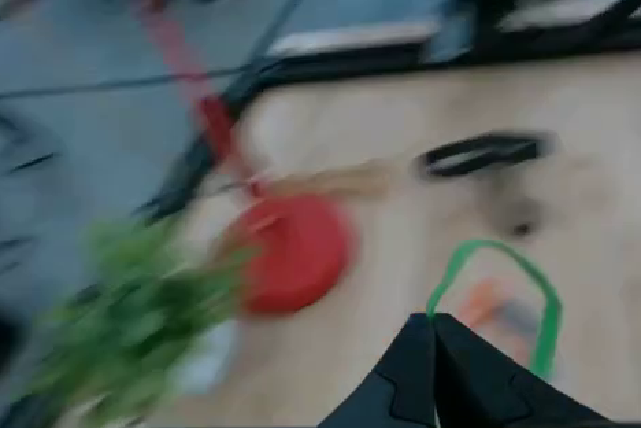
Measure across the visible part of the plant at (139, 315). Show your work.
Real size ≈ 13.3 cm
Endpoints: (85, 424), (172, 252)
Size in the image = √((172 − 85)² + (424 − 252)²) = 193 px
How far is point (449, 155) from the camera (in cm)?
50.9
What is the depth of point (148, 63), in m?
3.141
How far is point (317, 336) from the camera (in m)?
0.403
